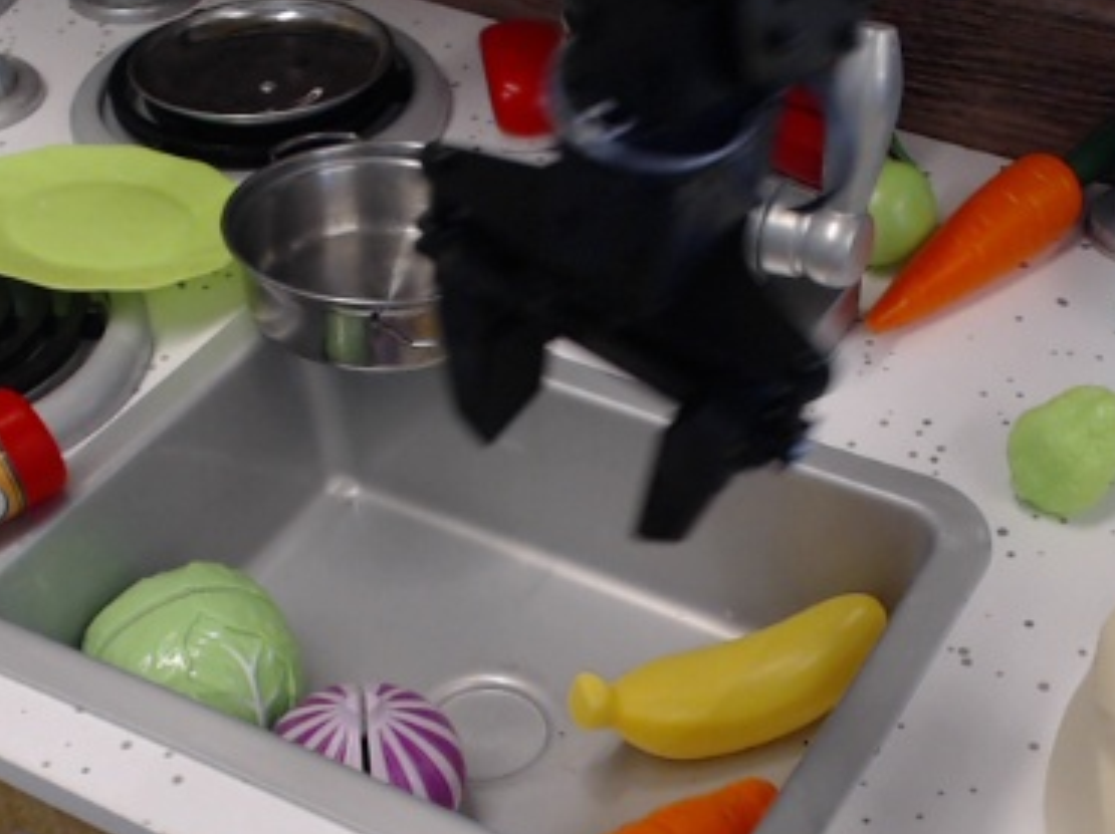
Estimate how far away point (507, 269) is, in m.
0.405
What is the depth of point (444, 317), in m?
0.410
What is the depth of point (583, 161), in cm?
35.6
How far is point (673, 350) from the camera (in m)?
0.399
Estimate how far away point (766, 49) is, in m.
0.323
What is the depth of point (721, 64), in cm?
33.1
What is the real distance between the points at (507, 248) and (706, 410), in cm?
6.0
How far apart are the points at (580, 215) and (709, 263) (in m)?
0.035
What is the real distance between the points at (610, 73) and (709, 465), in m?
0.089
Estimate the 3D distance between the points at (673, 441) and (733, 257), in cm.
4.1
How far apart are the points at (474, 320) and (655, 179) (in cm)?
7.7
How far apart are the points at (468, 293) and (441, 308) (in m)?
0.012
